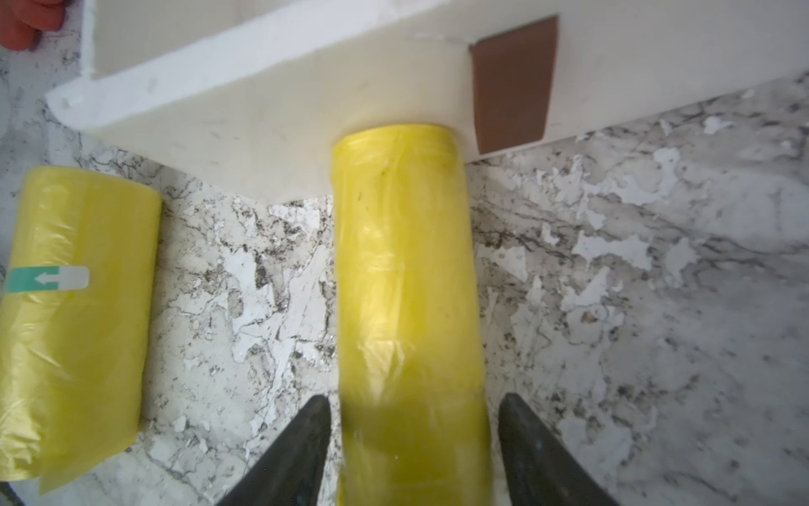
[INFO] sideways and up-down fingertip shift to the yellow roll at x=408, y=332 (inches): right 0.0 and up 1.2
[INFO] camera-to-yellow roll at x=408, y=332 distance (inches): 3.3
